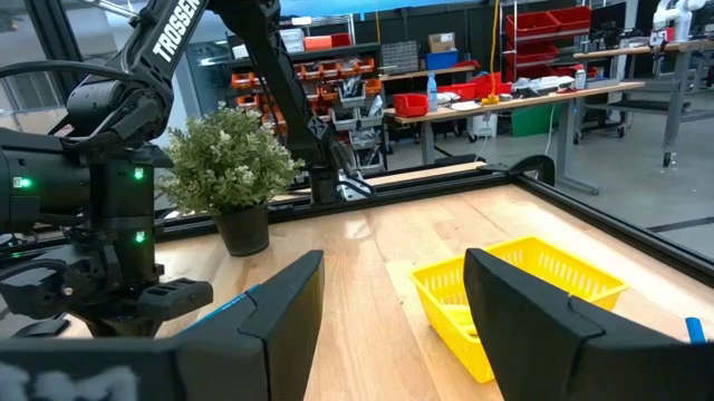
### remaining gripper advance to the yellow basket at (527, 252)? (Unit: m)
0.243 m more.

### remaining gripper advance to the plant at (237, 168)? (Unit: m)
0.355 m more.

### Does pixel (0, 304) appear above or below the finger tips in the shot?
Pixel (0, 304) appears below the finger tips in the shot.

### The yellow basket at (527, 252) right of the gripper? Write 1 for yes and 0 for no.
1

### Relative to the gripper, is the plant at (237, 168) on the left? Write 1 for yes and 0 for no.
1

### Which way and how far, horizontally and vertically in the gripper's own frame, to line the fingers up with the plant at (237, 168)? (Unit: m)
To line the gripper up with the plant at (237, 168) in its own frame, it should move 0.170 m to the left and 0.068 m down.

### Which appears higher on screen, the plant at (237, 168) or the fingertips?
In the image, the plant at (237, 168) appears higher than the fingertips.

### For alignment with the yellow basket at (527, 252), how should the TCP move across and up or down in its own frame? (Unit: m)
It's 0.168 m to the right and 0.129 m down.

